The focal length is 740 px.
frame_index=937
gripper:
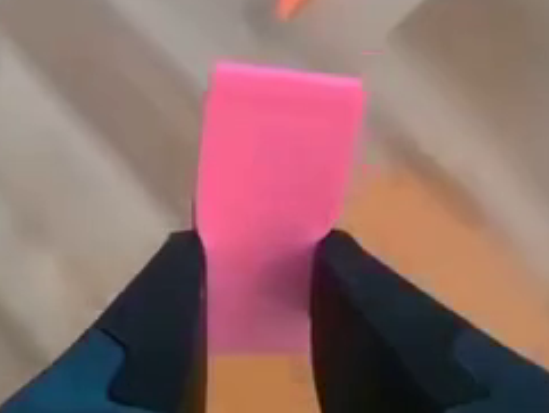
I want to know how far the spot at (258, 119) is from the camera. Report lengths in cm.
9.9 cm
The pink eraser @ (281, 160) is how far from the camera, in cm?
10.1 cm
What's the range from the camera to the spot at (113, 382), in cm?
6.5 cm
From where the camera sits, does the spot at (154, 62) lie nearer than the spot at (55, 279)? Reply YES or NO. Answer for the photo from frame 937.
YES
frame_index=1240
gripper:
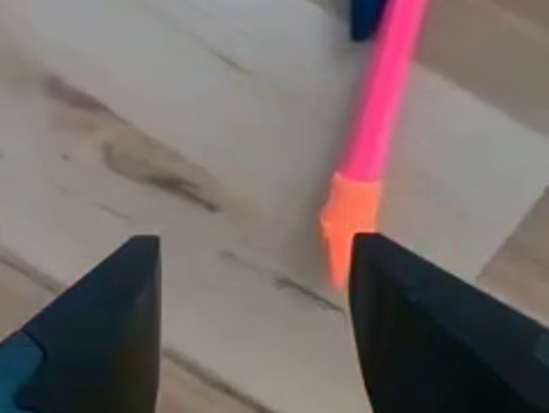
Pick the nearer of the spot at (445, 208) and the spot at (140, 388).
the spot at (140, 388)
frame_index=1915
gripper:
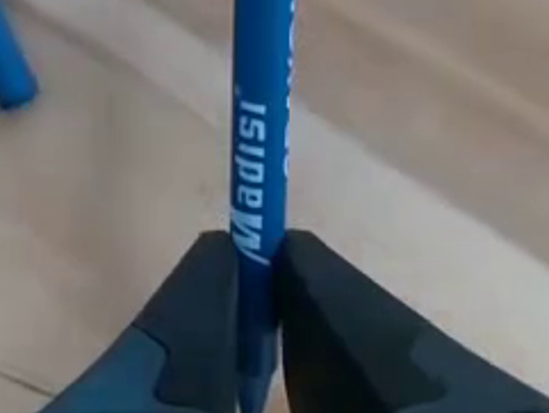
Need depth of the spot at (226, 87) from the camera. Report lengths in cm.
12.3 cm
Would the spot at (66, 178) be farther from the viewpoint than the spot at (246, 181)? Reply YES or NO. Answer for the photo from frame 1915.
YES
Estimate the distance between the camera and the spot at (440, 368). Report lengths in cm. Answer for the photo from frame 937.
7.1 cm
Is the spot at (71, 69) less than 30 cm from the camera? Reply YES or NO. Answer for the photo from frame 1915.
YES
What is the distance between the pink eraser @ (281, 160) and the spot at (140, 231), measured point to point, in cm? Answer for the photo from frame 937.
17.1 cm
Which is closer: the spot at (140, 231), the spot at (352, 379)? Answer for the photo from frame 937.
the spot at (352, 379)
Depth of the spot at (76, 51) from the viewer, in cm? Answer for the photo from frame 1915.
11.8 cm
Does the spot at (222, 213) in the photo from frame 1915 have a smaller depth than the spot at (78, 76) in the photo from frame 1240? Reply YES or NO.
YES
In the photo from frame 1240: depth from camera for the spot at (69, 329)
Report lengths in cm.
7.4 cm
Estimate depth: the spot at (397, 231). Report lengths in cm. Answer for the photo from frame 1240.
16.7 cm
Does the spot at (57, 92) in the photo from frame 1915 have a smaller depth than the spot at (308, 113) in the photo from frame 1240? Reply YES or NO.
YES
